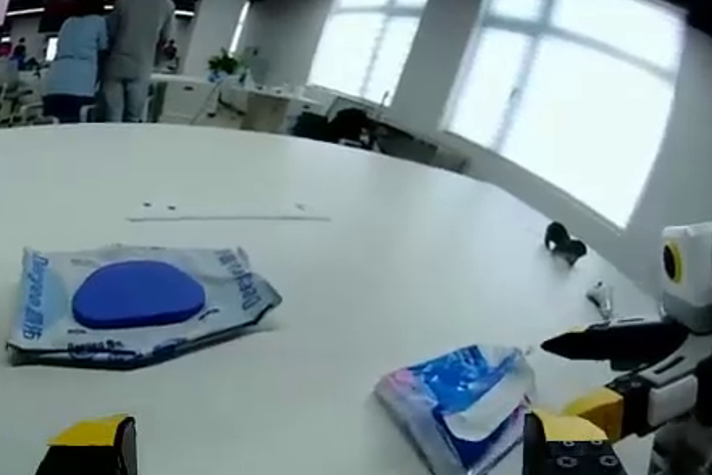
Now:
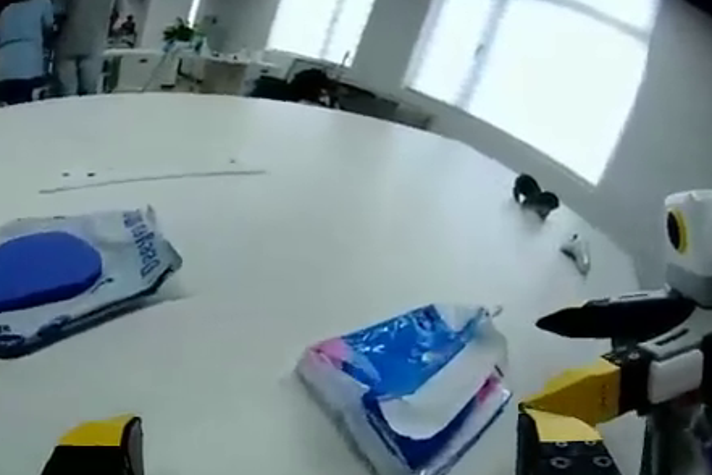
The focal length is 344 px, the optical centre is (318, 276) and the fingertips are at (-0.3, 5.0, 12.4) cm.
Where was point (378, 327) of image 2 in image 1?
[435, 361]
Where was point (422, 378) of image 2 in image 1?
[470, 401]
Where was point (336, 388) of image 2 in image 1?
[406, 404]
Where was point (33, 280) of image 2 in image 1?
[139, 303]
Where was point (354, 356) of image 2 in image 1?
[418, 382]
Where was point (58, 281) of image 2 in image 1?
[166, 307]
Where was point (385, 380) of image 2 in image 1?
[442, 401]
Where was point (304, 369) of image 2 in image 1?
[381, 391]
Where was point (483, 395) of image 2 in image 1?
[515, 417]
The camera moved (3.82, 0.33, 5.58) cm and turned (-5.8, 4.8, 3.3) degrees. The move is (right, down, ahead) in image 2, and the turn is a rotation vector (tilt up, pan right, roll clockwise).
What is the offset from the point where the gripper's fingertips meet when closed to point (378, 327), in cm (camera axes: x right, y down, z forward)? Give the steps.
Match in image 1: (435, 361)
Lens distortion: too large to triangulate
Estimated depth ~ 23.8 cm
Right of the camera ~ 4.3 cm
Down from the camera ~ 3.6 cm
Offset = (right, down, depth) - fingertips = (4.3, 3.6, 23.8) - (-0.3, 5.0, 12.4) = (4.6, -1.4, 11.4) cm
Would closing now pinch that exact spot? no
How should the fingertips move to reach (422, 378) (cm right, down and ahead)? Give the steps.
Match in image 1: (470, 401)
Lens distortion: too large to triangulate
Estimated depth ~ 18.4 cm
Right of the camera ~ 5.9 cm
Down from the camera ~ 5.8 cm
Offset = (right, down, depth) - fingertips = (5.9, 5.8, 18.4) - (-0.3, 5.0, 12.4) = (6.2, 0.8, 6.0) cm
Would closing now pinch that exact spot? no
